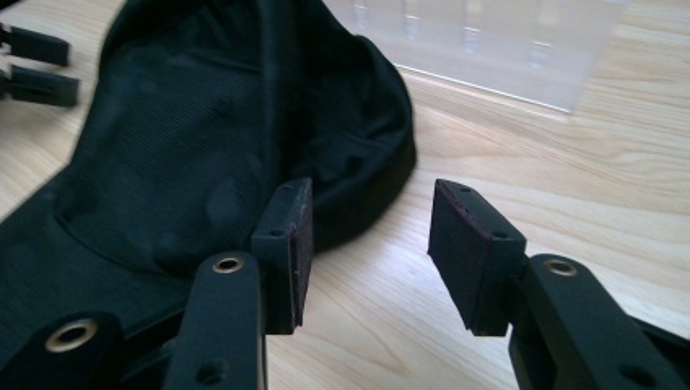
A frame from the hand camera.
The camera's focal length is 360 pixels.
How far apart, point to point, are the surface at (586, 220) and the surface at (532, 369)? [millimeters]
roughly 141 millimeters

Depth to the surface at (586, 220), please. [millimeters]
roughly 175 millimeters

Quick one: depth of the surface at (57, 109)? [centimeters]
roughly 28.3 centimeters

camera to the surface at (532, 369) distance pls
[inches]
roughly 2.6 inches

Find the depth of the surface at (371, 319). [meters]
roughly 0.161 meters

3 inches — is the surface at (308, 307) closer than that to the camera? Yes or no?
no

